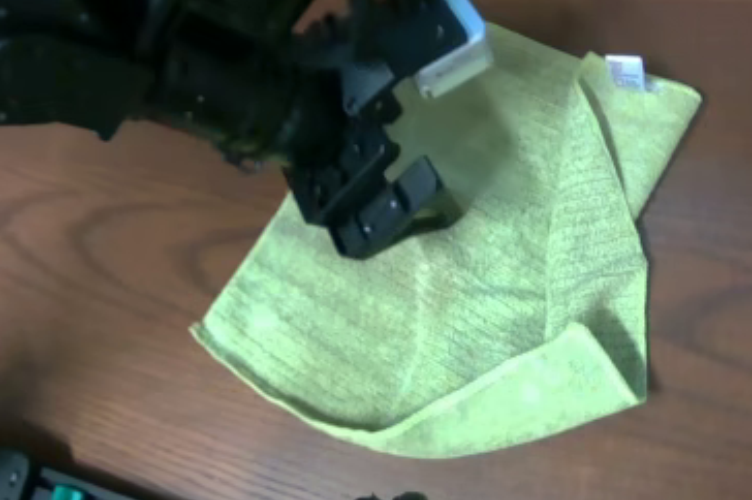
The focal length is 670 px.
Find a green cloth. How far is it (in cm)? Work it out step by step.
Location: (457, 346)
Endpoints: (392, 452), (515, 34)
Size in the image = √((515 - 392)² + (452 - 34)²) = 436 px
Actual size ≈ 28.8 cm
Depth = focal length × actual size / size in the image = 670 × 28.8 / 436 = 44.3 cm
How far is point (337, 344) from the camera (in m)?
0.431
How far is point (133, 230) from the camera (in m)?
0.521
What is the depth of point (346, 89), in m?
0.335
